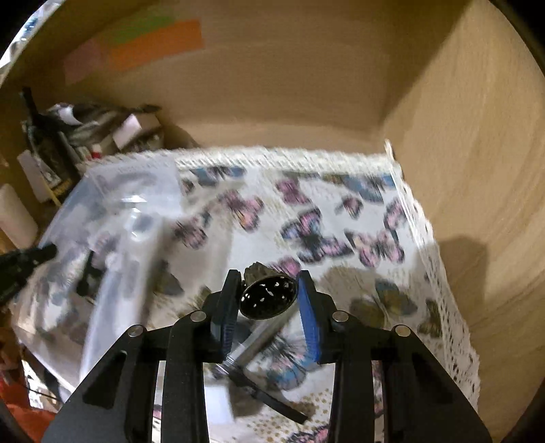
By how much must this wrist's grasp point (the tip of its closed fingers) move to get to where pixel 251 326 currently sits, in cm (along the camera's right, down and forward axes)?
(-1.4, 5.2, 4.1)

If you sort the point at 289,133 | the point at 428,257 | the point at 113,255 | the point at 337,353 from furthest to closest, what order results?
the point at 289,133, the point at 113,255, the point at 428,257, the point at 337,353

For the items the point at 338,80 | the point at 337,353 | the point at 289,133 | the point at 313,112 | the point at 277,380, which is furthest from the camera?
the point at 289,133

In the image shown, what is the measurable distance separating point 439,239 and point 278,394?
8.61 inches

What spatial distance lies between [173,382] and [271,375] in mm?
129

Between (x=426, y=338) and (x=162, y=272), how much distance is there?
285 mm

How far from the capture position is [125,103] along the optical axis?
1.031 ft

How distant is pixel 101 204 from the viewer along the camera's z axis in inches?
11.12

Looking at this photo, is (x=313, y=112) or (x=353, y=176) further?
(x=313, y=112)

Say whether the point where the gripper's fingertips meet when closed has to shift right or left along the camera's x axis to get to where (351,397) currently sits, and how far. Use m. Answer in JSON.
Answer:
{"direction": "right", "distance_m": 0.022}

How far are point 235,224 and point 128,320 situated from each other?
0.535 ft

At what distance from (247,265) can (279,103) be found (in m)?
0.282

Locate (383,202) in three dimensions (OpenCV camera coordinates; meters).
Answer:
(0.166, -0.034, 0.267)

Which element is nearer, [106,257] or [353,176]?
[106,257]

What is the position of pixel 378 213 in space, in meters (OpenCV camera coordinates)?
(0.150, -0.017, 0.256)

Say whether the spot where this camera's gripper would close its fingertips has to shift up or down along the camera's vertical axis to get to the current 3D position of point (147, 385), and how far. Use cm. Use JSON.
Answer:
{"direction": "down", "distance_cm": 1.8}

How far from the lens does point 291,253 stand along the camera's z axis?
0.734ft

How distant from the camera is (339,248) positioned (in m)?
0.224

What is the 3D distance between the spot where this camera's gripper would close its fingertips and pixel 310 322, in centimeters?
5.2

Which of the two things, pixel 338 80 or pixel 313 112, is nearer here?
pixel 338 80

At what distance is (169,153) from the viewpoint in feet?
1.006

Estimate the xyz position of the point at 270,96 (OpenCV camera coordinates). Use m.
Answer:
(0.006, -0.225, 0.316)

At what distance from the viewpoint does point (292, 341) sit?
16.3 centimetres

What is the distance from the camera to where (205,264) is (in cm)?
21.6

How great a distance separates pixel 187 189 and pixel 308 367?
0.277 metres

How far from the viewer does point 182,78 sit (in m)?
0.289

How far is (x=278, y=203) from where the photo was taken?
0.272 meters
